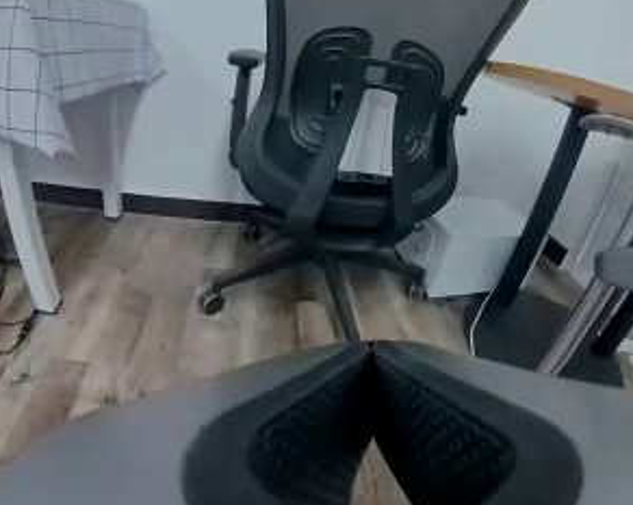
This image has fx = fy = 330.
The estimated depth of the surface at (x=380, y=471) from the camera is 61 cm.
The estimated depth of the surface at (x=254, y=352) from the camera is 81 cm.
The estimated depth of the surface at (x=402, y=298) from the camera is 105 cm.
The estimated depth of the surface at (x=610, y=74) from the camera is 89 cm.
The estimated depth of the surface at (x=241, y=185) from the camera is 118 cm.
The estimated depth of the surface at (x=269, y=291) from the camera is 99 cm.
